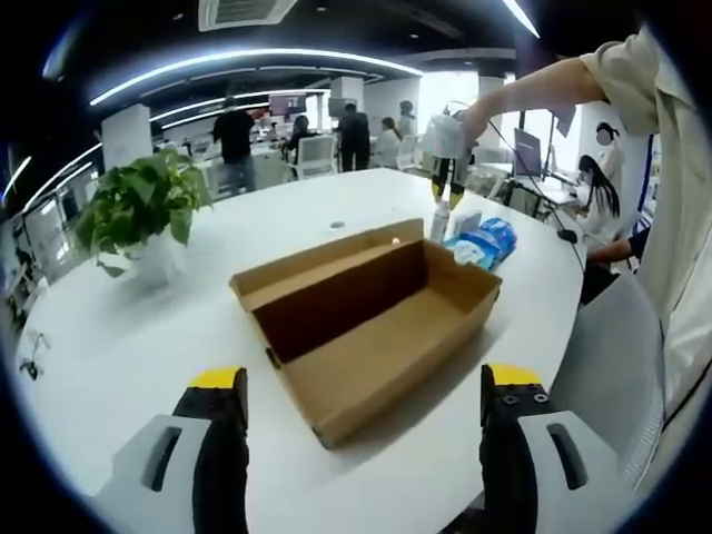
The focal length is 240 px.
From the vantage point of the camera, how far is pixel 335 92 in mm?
5204

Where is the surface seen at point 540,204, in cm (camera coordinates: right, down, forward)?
(168.6, -58.6, 174.6)

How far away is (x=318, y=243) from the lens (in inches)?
21.70

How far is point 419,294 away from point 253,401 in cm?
31.1

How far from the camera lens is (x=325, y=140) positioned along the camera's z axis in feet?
8.139

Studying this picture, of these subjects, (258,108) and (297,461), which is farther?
(258,108)

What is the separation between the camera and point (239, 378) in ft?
0.295

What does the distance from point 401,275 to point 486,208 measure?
0.640 meters

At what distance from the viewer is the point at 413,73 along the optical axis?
442.6 cm

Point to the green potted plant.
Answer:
[145, 211]

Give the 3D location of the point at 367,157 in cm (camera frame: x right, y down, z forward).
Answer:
(4.0, -151.0, 306.3)

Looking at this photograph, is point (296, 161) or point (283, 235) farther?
point (296, 161)

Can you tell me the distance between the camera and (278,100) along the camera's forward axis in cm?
254.2

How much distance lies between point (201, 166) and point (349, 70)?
452.3 centimetres

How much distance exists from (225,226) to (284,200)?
0.837 feet

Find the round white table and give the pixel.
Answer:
(134, 334)

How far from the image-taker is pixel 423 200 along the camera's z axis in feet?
2.730

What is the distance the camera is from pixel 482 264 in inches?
16.81

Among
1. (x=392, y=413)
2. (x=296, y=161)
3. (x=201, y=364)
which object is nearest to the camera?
(x=392, y=413)

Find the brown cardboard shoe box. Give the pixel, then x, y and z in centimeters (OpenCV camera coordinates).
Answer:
(367, 323), at (0.4, 8.6, 34.2)
